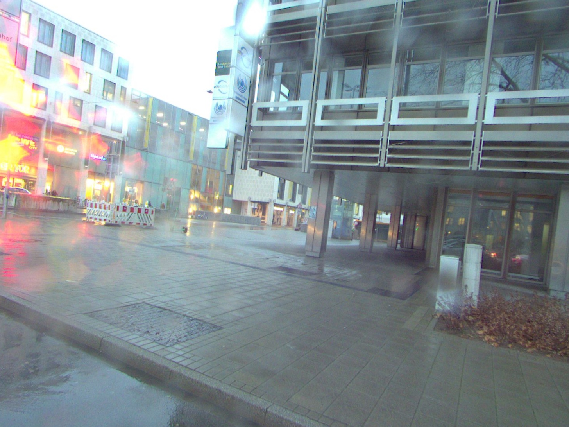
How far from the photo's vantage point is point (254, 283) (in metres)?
7.76

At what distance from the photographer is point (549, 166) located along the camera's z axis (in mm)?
10907

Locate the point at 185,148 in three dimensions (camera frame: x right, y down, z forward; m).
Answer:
(-17.33, -10.92, 67.16)

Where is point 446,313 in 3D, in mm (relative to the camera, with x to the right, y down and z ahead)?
(2862, 1710, 6897)

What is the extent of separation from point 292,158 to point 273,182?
60958 millimetres

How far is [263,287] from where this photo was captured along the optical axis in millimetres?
7476

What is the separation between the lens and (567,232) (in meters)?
11.0

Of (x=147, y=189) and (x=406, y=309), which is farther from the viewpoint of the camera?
(x=147, y=189)

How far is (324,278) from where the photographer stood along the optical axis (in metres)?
9.70

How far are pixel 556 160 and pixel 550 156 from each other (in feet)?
3.68

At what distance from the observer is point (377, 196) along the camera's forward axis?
2091 cm

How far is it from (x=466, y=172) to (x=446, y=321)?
6802 mm

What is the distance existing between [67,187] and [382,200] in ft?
141

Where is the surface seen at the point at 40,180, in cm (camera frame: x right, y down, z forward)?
(-2823, -368, 4358)

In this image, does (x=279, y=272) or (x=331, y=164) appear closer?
(x=279, y=272)

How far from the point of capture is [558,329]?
18.4 feet

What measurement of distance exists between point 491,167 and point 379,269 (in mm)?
4395

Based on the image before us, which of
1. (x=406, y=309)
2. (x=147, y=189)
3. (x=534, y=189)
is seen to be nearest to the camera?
(x=406, y=309)

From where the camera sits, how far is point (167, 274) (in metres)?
7.70

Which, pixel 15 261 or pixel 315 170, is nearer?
pixel 15 261

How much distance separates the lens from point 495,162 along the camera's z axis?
37.7ft

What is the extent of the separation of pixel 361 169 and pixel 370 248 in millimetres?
8533

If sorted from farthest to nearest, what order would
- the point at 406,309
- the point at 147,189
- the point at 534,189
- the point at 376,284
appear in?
the point at 147,189
the point at 534,189
the point at 376,284
the point at 406,309
